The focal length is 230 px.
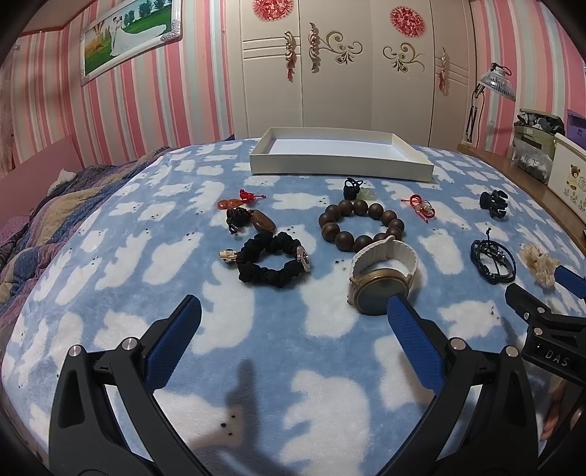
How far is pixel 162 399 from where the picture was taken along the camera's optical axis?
0.100 meters

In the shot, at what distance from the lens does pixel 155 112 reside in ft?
5.070

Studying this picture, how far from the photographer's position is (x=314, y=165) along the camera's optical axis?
357 millimetres

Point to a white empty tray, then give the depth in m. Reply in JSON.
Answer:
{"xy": [341, 169], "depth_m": 0.358}

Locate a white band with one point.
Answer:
[383, 273]

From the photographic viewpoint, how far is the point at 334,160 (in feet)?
1.144

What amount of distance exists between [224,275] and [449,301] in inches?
8.03

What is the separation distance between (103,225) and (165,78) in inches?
74.47

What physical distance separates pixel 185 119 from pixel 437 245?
2043 millimetres

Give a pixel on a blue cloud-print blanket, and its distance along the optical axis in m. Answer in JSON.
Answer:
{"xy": [278, 330], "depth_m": 0.152}

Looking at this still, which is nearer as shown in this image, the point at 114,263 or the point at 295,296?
the point at 295,296

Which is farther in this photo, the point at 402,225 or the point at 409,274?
the point at 402,225

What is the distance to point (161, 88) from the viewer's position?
1415mm

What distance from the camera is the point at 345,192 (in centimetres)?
29.6

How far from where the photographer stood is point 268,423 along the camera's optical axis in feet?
0.312

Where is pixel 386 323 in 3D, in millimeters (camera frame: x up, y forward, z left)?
(-68, 151, -71)

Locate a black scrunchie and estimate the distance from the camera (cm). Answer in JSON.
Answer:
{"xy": [273, 262], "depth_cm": 20.8}

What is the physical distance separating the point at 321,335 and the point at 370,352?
37 millimetres

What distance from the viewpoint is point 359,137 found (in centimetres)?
53.5

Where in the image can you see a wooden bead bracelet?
[361,225]

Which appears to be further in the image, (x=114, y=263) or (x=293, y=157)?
(x=293, y=157)

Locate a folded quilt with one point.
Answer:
(55,220)

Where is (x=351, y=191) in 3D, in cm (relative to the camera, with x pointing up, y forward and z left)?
(5.7, 29.2, -7.9)
